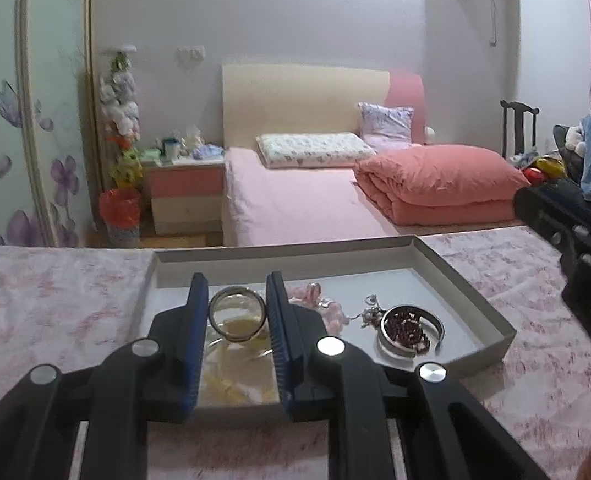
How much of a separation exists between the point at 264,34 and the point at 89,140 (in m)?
1.34

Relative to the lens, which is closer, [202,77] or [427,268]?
[427,268]

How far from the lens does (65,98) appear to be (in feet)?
4.57

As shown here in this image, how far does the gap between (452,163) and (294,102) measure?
1196 mm

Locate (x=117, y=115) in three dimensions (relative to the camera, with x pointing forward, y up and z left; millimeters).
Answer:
(1705, 728, 1043)

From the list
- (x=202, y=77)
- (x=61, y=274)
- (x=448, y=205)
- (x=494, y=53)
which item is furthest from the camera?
(x=494, y=53)

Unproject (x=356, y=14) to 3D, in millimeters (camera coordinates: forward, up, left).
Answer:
(1953, 1530, -494)

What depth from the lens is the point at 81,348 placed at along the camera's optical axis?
9.79 inches

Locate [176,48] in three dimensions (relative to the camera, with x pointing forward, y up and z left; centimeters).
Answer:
(179.9, 121.0, 72.2)

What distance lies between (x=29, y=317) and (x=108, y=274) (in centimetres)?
11.4

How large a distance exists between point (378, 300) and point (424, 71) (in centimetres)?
247.9

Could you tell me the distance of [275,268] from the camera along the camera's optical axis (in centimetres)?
38.4

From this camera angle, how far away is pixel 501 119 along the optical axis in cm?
257.3

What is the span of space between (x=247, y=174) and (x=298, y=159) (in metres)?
0.30

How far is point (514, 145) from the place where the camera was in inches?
87.63

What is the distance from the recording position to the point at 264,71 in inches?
76.92

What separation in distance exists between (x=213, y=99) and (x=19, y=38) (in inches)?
51.17

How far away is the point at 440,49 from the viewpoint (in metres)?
2.19

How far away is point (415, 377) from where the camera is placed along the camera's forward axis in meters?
0.07

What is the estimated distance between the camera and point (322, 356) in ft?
0.26

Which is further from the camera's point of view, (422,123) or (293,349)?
(422,123)

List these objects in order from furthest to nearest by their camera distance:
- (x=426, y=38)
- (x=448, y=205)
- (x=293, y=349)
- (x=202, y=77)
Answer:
(x=426, y=38) → (x=202, y=77) → (x=448, y=205) → (x=293, y=349)

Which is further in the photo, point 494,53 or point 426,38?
point 494,53
